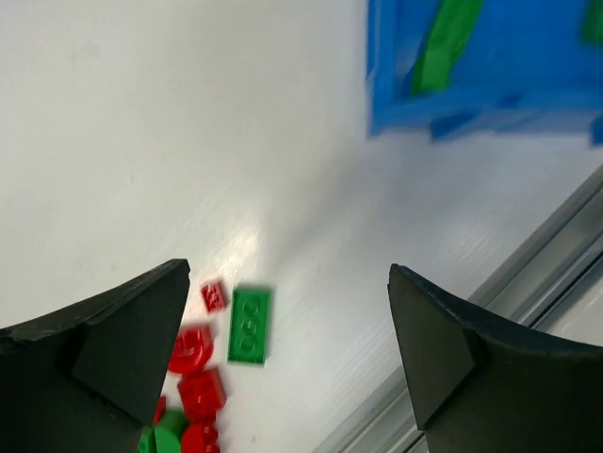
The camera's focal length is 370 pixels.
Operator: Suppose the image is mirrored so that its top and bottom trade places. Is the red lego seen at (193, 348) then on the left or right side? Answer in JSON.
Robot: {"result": "left"}
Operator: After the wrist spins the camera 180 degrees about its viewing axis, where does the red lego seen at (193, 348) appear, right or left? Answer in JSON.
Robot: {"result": "right"}
